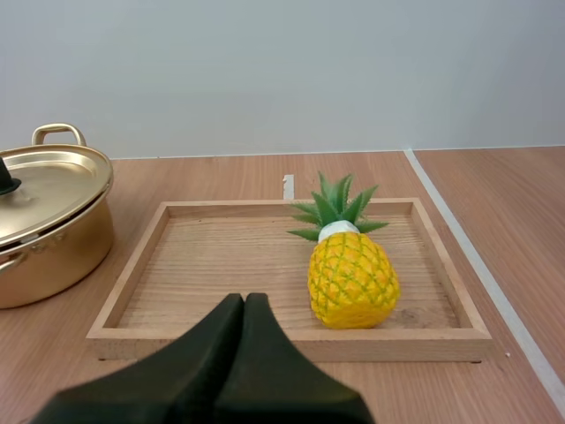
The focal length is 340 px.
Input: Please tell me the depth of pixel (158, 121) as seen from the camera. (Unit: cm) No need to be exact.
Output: Around 45cm.
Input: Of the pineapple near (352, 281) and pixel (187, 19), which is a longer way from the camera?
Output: Pixel (187, 19), by depth.
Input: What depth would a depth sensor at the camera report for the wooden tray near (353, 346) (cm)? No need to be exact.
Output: The depth is 22cm.
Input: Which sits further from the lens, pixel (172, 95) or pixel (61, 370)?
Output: Looks like pixel (172, 95).
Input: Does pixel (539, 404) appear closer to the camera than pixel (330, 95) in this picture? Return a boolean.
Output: true
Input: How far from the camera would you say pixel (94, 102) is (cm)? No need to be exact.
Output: Depth: 44cm.
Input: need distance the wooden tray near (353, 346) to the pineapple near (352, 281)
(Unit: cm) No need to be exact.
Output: I get 5cm.
